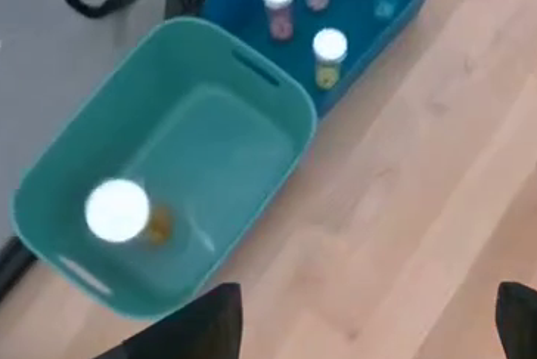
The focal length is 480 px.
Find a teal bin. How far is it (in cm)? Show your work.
Location: (62, 197)
Edges: (85, 104), (245, 230)
Span in pixels = √((245 - 85)² + (230 - 104)²) = 204 px
Actual span ≈ 15.2 cm
Distance = focal length · actual span / span in pixels = 480 · 15.2 / 204 = 35.8 cm
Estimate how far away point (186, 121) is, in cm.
41.8
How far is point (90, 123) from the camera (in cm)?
35.0
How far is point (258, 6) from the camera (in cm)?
42.9
